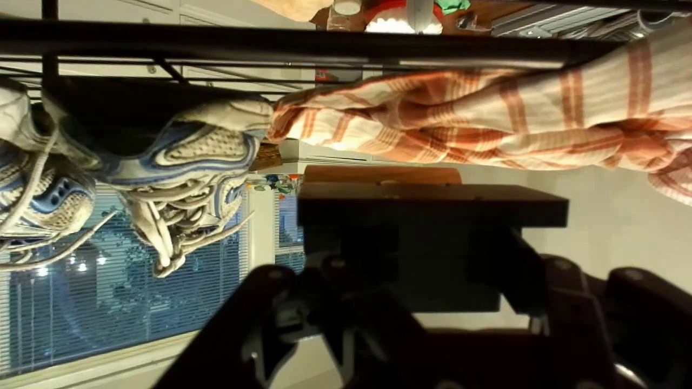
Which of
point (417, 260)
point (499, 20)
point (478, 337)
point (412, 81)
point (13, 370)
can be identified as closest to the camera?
point (478, 337)

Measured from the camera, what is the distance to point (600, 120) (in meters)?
0.206

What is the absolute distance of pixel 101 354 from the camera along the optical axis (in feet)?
6.994

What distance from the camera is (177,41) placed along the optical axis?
0.538 feet

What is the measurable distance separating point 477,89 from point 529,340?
0.507ft

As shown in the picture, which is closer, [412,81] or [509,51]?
[509,51]

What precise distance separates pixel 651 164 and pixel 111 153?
1.428ft

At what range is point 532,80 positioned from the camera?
19.8 centimetres

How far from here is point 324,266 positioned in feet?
0.402

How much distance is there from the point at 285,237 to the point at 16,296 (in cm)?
138.6

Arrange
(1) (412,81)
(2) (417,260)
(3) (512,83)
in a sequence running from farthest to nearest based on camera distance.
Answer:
(1) (412,81)
(3) (512,83)
(2) (417,260)

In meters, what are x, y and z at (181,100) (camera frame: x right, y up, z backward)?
(-0.071, 0.040, -0.167)

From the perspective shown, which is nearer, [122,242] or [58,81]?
[58,81]

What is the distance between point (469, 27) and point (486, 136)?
588mm

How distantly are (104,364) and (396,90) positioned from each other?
2521mm

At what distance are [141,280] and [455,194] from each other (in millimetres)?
2477

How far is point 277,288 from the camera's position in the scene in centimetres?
10.7

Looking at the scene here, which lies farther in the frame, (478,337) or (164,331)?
(164,331)

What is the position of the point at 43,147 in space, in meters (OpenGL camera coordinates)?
(-0.181, 0.028, -0.235)

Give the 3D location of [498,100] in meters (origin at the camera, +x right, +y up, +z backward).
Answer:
(0.081, 0.052, -0.215)

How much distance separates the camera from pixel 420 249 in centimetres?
14.6

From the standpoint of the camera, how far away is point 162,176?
0.170m

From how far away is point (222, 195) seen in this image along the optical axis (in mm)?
285
